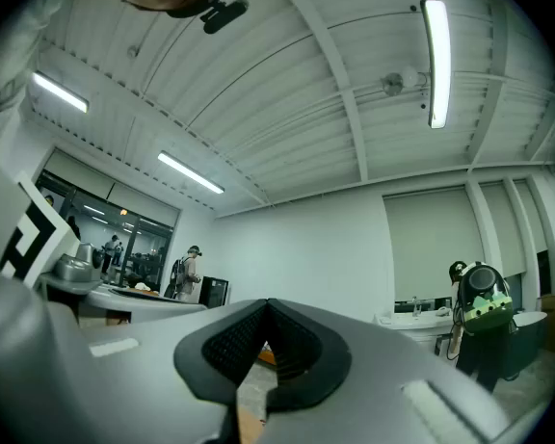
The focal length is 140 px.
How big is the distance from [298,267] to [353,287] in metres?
0.835

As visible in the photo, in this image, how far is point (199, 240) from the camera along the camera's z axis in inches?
134.24

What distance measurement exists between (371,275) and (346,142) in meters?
1.671

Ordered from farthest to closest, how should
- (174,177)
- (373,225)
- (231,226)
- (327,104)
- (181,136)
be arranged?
(231,226) → (174,177) → (373,225) → (181,136) → (327,104)

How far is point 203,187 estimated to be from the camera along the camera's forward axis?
2778 mm

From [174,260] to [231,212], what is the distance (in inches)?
70.20

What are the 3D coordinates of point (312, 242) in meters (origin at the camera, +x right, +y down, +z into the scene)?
(0.540, 0.308, 2.191)

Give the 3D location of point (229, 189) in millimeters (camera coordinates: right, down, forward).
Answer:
(-946, -661, 2775)

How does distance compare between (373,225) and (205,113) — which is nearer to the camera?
(205,113)

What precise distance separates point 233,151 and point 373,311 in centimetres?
275.5

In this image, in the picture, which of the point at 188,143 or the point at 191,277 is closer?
the point at 188,143

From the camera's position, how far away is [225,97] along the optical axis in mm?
1176

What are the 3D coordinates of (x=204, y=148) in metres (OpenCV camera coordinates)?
(-0.994, -1.028, 1.760)

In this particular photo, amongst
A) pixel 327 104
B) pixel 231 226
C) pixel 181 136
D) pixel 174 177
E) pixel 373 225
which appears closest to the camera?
pixel 327 104

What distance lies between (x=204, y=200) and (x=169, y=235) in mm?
1240

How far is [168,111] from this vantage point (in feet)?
3.974

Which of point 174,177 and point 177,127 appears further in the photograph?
point 174,177

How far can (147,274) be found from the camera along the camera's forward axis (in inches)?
97.06

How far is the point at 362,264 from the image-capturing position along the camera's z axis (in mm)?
1703

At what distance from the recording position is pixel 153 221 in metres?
2.707

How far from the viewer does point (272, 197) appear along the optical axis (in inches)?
109.17

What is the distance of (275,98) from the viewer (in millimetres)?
1199

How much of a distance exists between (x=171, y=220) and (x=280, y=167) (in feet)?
9.545
